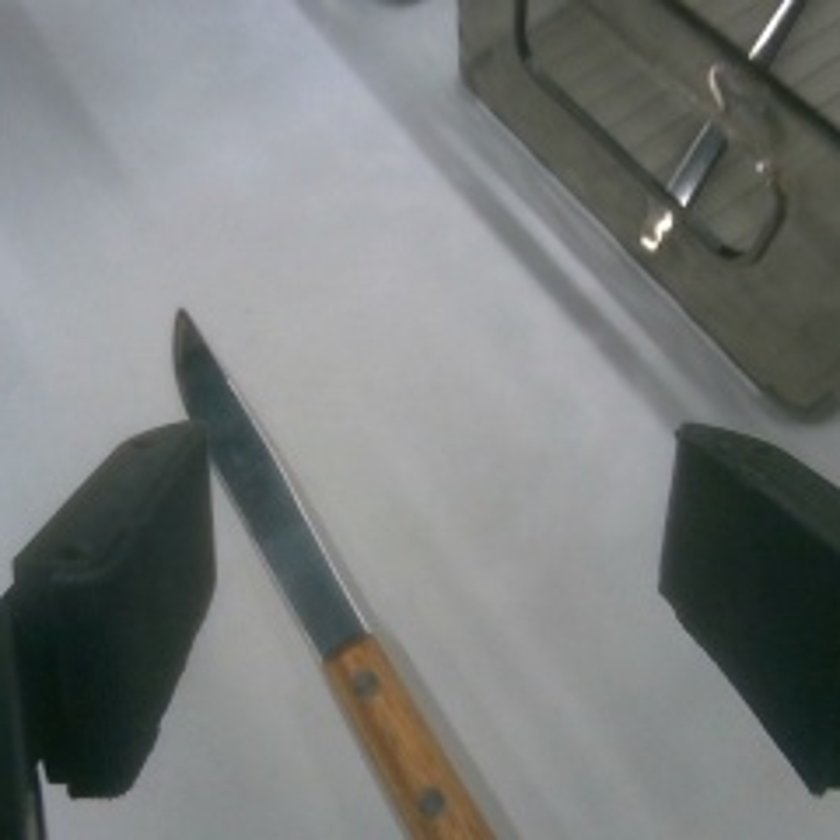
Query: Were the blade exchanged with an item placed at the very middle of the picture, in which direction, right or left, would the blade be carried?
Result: right
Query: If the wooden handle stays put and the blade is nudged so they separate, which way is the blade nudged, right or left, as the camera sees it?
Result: left
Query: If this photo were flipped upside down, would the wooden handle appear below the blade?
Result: no
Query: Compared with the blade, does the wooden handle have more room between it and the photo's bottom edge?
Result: no
